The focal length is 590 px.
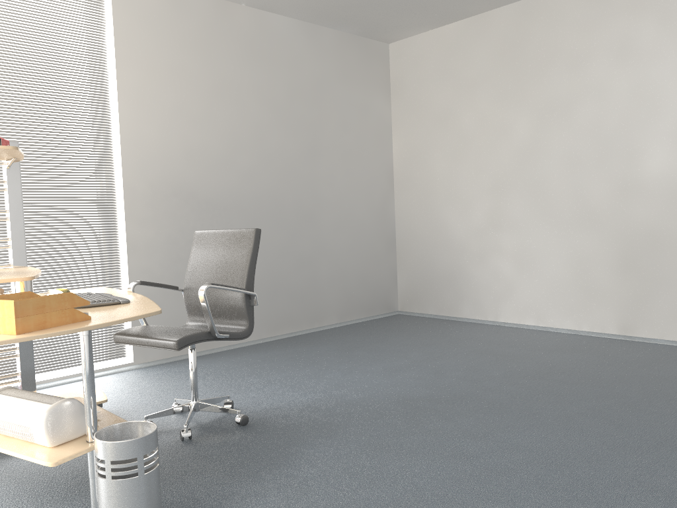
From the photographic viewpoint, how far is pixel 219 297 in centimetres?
327

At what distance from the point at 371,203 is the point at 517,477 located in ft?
13.8

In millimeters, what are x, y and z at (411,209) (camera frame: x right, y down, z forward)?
(796, -486, 6385)

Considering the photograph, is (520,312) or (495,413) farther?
(520,312)

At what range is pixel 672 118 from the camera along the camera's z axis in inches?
176

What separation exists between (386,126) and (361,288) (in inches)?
71.1

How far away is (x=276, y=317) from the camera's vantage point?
5.44m

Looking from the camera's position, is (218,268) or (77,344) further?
(77,344)

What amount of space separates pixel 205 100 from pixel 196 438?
297 centimetres

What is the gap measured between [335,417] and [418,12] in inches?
157

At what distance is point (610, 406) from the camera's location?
3.19m

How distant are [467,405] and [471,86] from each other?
3.54m

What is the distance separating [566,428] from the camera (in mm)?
2897

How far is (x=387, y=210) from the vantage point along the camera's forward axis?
648 centimetres

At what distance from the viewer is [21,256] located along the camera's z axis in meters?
3.17

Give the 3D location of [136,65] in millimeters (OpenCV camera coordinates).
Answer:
(-1545, -1439, 4485)

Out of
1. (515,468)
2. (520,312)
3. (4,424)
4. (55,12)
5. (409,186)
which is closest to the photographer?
(4,424)

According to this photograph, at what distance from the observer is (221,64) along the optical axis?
500cm

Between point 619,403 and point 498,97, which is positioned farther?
point 498,97

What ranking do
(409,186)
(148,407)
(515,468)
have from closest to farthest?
(515,468), (148,407), (409,186)

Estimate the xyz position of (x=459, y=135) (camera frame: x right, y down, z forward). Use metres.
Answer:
(1.22, -1.18, 5.87)

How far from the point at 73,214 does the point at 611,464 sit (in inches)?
147

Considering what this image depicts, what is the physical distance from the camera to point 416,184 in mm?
6311
